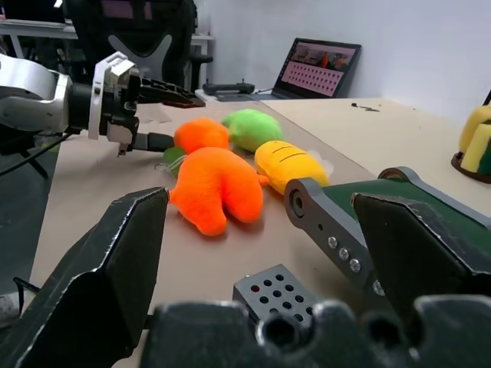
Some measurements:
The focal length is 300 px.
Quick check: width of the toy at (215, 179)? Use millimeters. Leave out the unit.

95

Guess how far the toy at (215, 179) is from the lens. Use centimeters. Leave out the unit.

29.5

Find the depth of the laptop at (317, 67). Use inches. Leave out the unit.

39.9

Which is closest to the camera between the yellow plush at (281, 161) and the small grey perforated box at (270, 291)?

small grey perforated box

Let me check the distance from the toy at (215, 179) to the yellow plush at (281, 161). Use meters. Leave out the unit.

0.088

